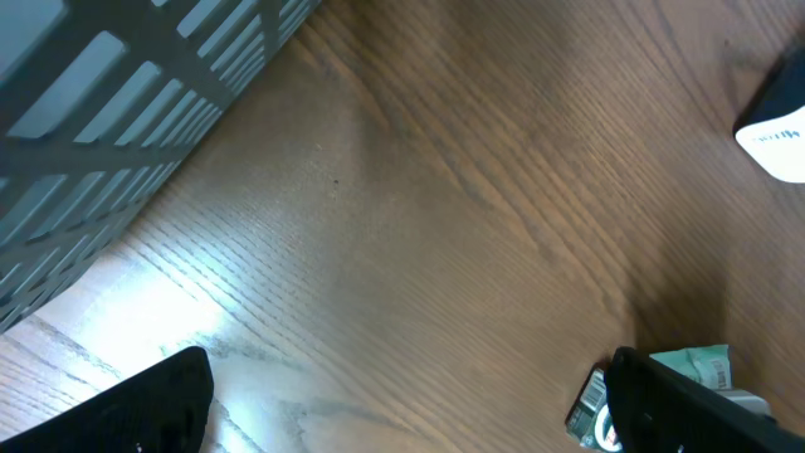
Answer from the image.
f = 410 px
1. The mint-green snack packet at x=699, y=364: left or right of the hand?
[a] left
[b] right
b
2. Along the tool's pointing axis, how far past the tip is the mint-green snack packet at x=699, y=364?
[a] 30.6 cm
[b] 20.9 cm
b
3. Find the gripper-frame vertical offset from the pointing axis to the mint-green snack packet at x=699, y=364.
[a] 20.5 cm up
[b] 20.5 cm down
b
